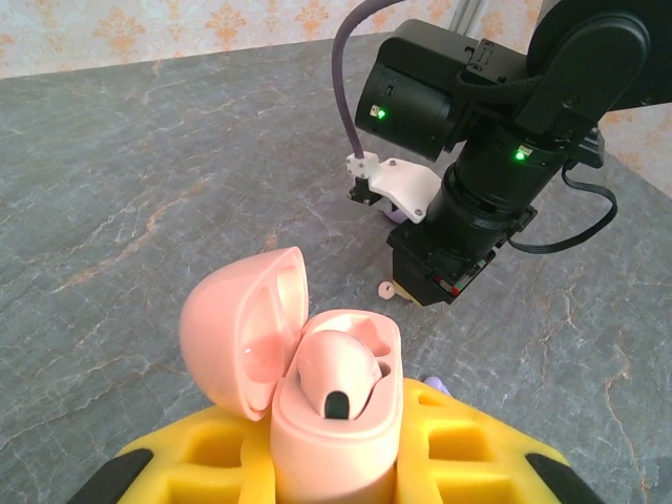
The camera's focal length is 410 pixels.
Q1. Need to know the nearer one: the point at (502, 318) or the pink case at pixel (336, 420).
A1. The pink case at pixel (336, 420).

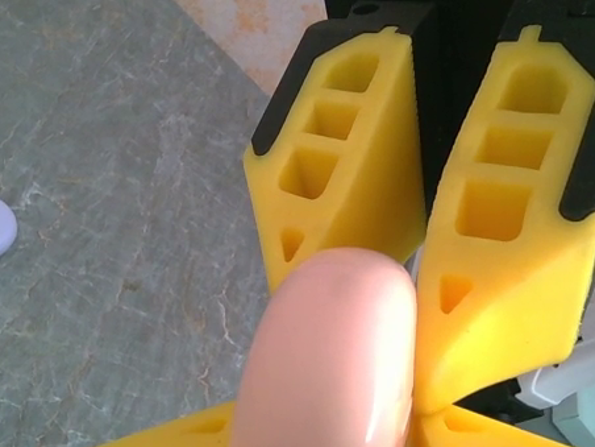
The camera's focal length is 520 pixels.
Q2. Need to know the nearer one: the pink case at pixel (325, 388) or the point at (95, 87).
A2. The pink case at pixel (325, 388).

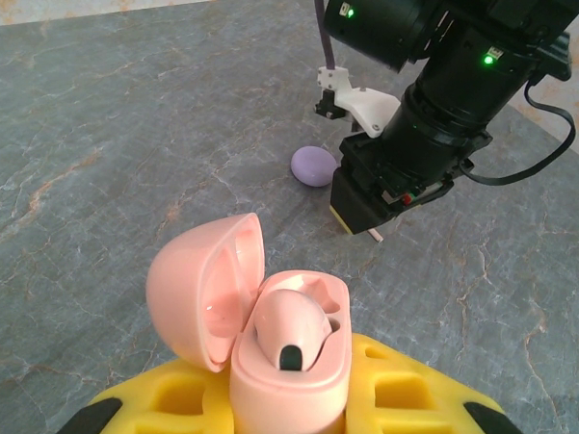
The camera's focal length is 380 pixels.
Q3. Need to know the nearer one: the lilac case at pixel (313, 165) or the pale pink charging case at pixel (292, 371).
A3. The pale pink charging case.

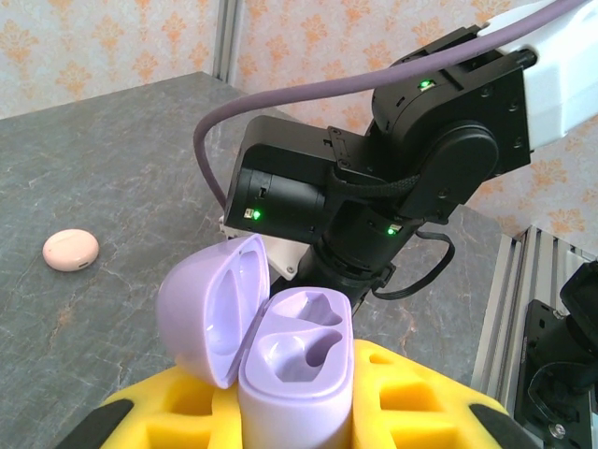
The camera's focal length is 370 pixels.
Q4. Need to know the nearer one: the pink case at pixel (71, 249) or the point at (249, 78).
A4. The pink case at pixel (71, 249).

